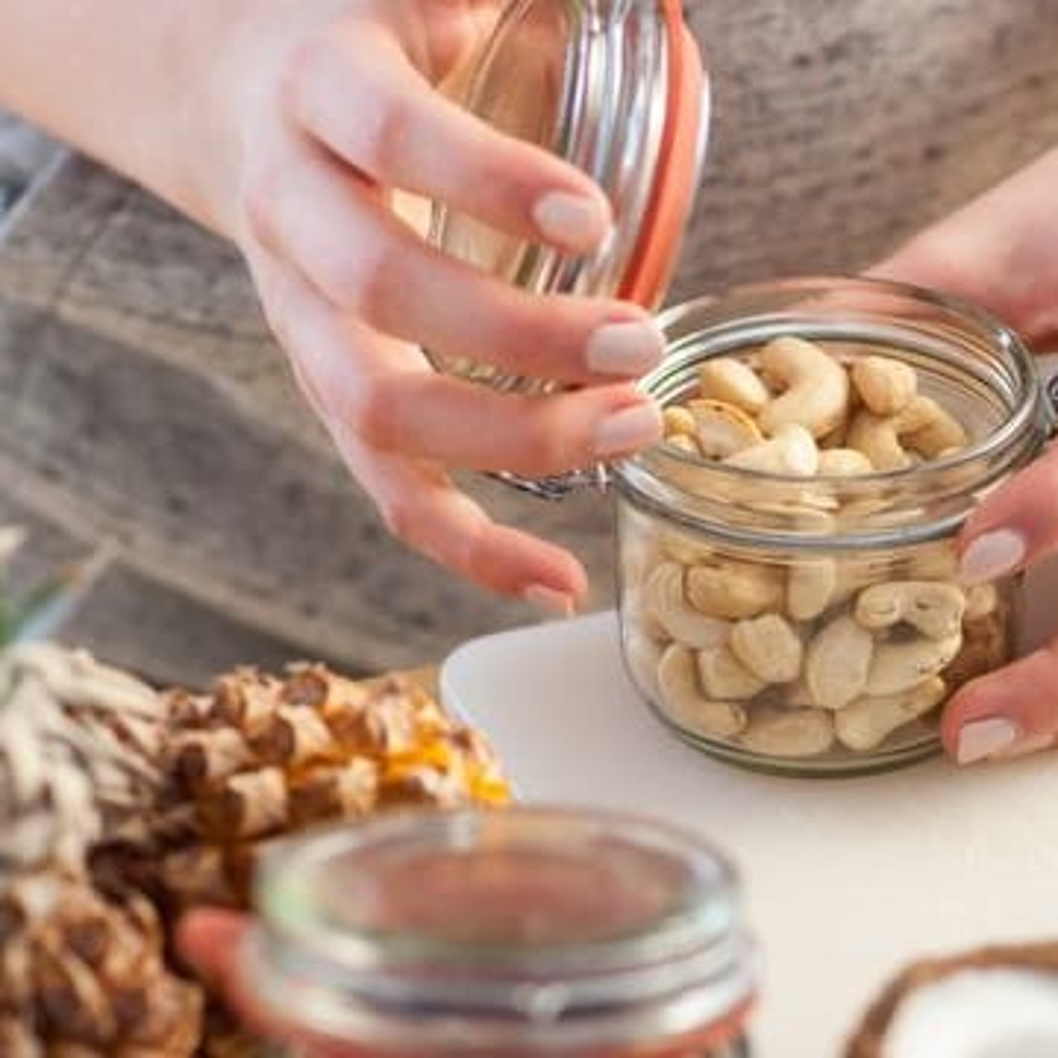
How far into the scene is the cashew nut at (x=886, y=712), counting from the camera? Around 829mm
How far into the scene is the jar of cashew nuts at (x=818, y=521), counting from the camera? Around 805mm
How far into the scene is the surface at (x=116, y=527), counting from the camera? Around 1068mm
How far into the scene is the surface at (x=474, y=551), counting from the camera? Around 852mm
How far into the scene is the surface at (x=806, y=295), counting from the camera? Around 873mm
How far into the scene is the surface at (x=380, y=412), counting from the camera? Around 816mm
